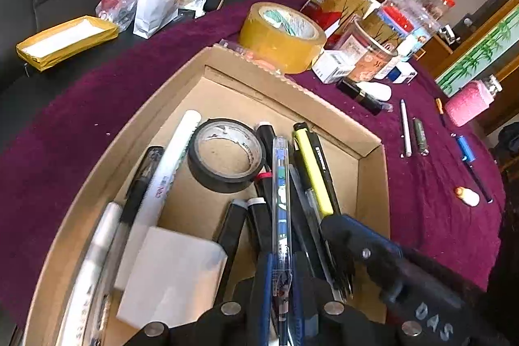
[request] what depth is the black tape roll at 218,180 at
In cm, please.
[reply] approx. 17.1 centimetres
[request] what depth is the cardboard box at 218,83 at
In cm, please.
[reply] approx. 23.2 centimetres
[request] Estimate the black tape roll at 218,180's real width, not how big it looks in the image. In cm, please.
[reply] approx. 5.6 centimetres
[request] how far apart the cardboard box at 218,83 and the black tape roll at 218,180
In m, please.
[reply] approx. 0.122 metres
